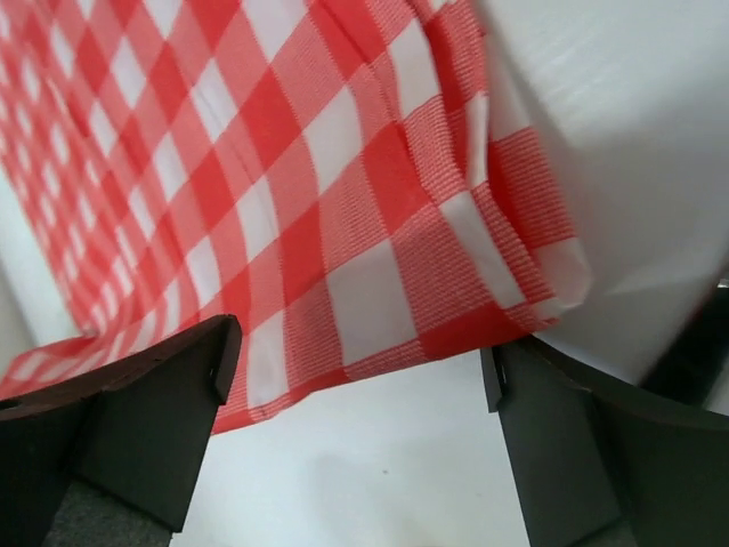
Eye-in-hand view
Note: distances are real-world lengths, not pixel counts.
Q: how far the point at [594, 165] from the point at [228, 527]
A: 0.398 m.
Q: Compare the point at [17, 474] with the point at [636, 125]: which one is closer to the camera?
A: The point at [17, 474].
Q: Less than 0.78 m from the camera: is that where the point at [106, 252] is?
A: Yes.
